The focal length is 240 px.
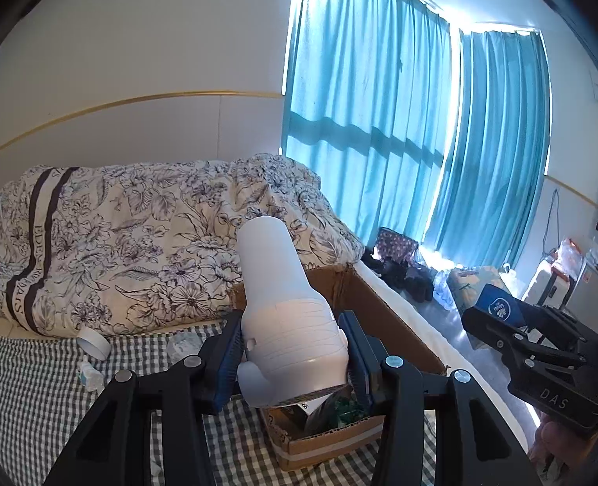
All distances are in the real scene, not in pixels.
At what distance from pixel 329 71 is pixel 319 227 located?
1.12 meters

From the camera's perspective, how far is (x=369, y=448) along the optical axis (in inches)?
10.16

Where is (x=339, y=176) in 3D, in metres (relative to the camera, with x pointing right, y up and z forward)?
(0.265, 0.429, 1.509)

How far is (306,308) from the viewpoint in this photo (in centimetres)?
9.1

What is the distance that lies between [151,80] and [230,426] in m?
1.32

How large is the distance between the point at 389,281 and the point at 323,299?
171.6 centimetres

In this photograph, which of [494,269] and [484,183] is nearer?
[494,269]

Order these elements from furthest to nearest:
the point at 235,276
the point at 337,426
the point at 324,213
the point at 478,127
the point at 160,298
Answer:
the point at 478,127
the point at 324,213
the point at 235,276
the point at 160,298
the point at 337,426

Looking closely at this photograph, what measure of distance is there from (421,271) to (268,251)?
76.00 inches

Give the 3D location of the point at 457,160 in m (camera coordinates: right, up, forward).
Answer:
(1.407, 0.750, 1.706)

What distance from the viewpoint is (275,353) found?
0.08m

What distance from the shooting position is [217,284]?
49.4 centimetres

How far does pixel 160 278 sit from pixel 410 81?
6.286 ft

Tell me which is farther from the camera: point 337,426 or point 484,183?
point 484,183

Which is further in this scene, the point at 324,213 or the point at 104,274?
the point at 324,213

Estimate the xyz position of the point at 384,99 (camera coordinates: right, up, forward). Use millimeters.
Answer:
(587, 985, 1357)

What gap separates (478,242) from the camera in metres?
1.66

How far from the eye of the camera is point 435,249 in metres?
2.08

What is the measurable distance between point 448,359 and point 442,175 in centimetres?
194.5

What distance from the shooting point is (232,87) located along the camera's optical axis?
976 millimetres

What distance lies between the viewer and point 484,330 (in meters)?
0.12

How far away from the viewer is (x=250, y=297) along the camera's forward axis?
0.10 m

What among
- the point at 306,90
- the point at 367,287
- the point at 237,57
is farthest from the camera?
the point at 306,90
